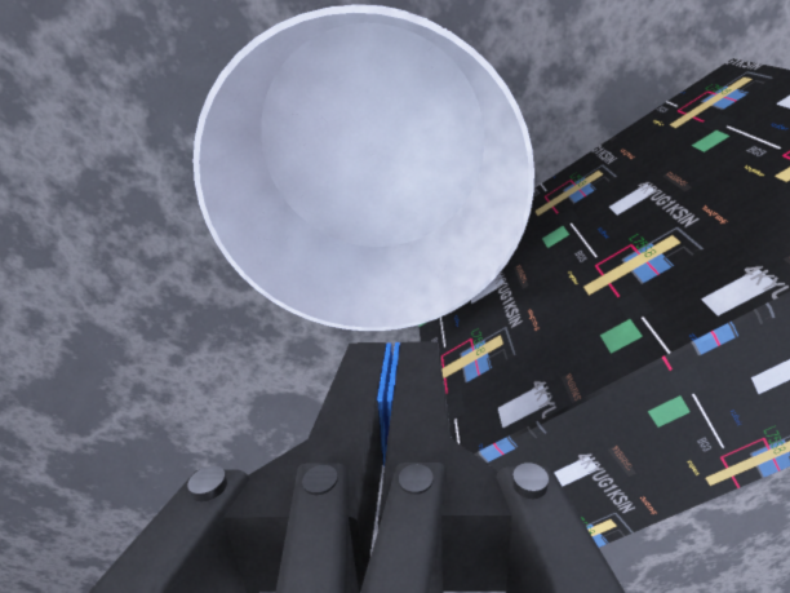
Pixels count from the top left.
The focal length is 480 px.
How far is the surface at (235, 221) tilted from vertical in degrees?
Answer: 2
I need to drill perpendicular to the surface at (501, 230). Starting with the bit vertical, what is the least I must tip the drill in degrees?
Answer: 89
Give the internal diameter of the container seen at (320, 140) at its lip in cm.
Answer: 10.4
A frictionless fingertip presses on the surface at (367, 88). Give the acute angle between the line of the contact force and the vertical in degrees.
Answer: 0
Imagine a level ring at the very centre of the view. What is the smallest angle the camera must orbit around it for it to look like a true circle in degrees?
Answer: 33
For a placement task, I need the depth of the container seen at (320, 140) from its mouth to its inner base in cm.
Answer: 5.7
